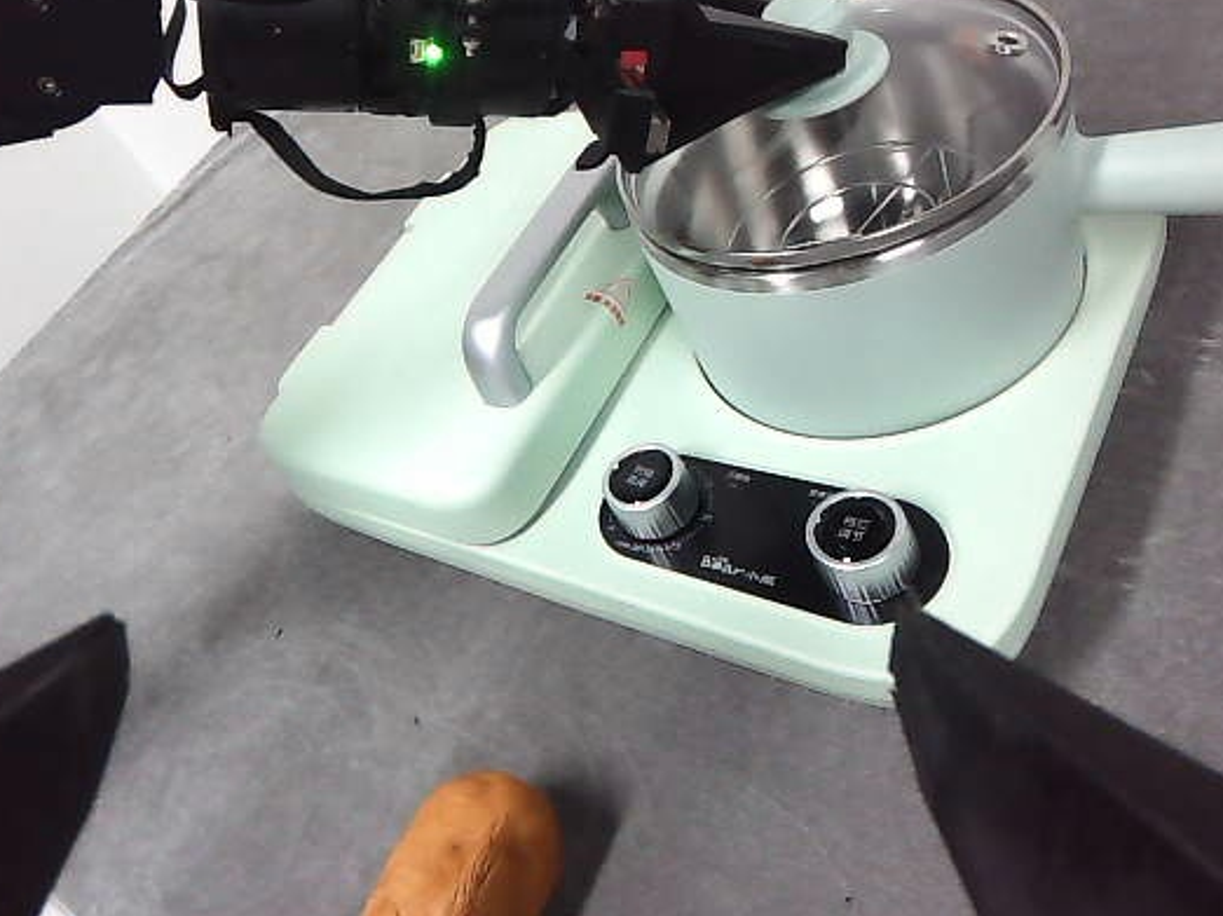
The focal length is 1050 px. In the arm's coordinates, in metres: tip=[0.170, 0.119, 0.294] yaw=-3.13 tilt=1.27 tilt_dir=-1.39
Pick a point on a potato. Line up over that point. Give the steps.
Potato: at (462, 870)
Going straight down, the gripper lands: below the image
Error right in the image ≈ -0.133 m
Error up in the image ≈ 0.094 m
Image right, in the arm's axes = (cos(yaw), sin(yaw)) = (cos(-3.13), sin(-3.13)) = (-1.000, -0.012)
Image up, in the arm's axes = (-sin(yaw), cos(yaw)) = (0.012, -1.000)
Move = error right × image right + error up × image up = -0.133 × (-1.000, -0.012) + 0.094 × (0.012, -1.000) = (0.134, -0.092) m
Target = tip + move = (0.170, 0.119) + (0.134, -0.092) = (0.304, 0.027) m
Length of the move = √(0.134² + (-0.092)²) = 0.163 m
Lined up before moving (within 0.02 m)? 0.163 ≥ 0.02, so no
